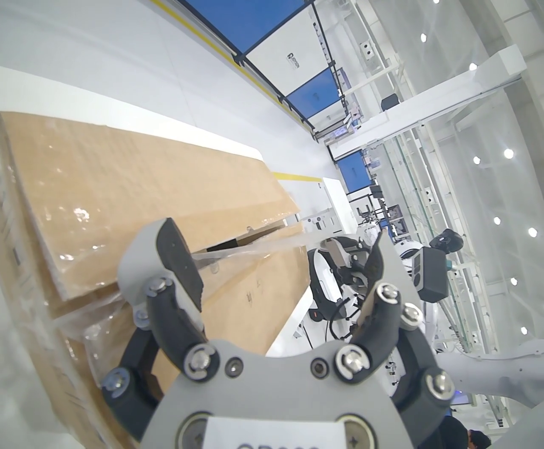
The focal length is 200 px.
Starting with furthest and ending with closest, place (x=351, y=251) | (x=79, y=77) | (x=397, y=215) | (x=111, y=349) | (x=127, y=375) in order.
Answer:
(x=397, y=215) → (x=79, y=77) → (x=351, y=251) → (x=111, y=349) → (x=127, y=375)

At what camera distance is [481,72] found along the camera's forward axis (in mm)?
3465

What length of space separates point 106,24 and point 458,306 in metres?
8.357

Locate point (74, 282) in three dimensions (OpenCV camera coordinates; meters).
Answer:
(-0.091, 0.026, 0.086)

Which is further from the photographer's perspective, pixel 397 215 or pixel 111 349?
pixel 397 215

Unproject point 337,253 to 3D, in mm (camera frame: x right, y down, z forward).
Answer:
(91, 43, 307)

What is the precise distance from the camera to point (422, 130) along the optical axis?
212.56 inches

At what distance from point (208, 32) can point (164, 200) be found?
10.059 ft

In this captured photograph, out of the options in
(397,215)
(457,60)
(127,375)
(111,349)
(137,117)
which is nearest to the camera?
(127,375)

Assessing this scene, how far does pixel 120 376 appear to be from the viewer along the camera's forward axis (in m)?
0.062

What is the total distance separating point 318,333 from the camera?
216.6 centimetres

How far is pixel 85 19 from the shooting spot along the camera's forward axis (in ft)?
3.245

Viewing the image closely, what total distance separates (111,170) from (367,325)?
0.567 feet

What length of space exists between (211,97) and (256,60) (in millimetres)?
1518

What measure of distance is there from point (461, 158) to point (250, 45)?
231.63 inches

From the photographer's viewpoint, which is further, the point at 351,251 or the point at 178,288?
the point at 351,251

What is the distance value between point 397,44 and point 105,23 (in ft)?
20.465

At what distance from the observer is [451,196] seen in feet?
17.406

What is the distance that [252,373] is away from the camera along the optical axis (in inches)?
2.27

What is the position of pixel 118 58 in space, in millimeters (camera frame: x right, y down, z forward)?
(-956, -1001, 1128)

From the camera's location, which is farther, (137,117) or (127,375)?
(137,117)

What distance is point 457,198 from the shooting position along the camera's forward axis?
524.4 cm

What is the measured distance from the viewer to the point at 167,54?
59.72 inches
